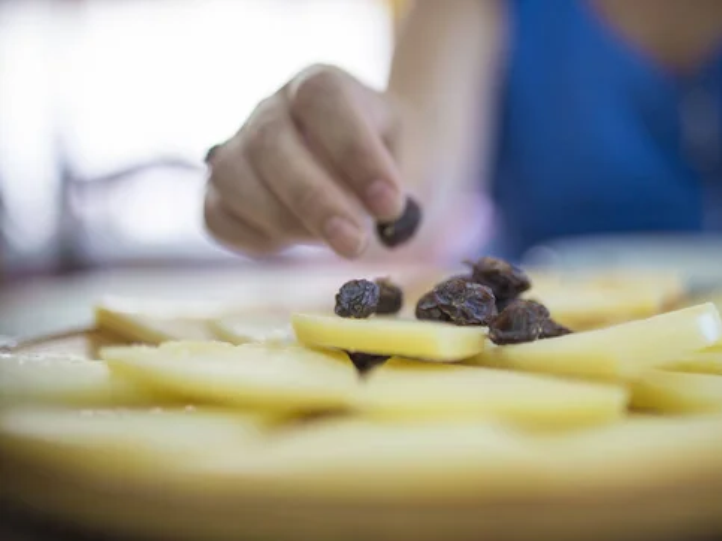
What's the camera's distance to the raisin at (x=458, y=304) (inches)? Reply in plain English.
It's 13.2 inches away.

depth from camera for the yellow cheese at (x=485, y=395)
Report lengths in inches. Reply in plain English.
About 10.3 inches.

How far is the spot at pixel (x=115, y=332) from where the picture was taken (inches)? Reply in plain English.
The spot at pixel (x=115, y=332) sits about 15.1 inches away.

